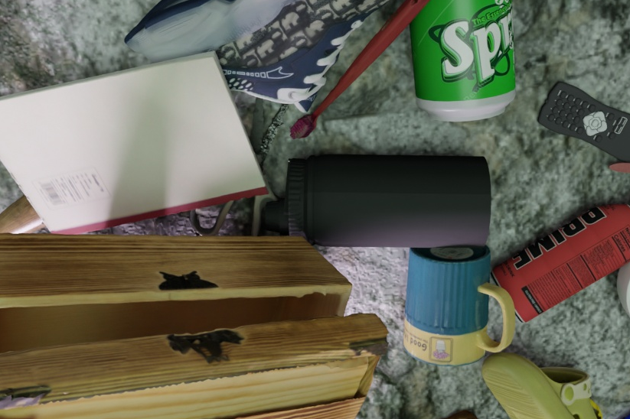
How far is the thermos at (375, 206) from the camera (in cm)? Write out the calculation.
Edge pixels: (264, 204), (491, 203)
Real size across the view ≈ 21.0 cm
Apparent size = √((491 - 264)² + (204 - 203)²) = 227 px
Focal length ≈ 700 px
Distance = focal length × real size / apparent size = 700 × 21.0 / 227 = 64.8 cm
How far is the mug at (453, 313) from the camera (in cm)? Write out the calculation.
Edge pixels: (457, 246), (457, 366)
Real size across the view ≈ 11.6 cm
Apparent size = 366 - 246 = 120 px
Distance = focal length × real size / apparent size = 700 × 11.6 / 120 = 67.7 cm
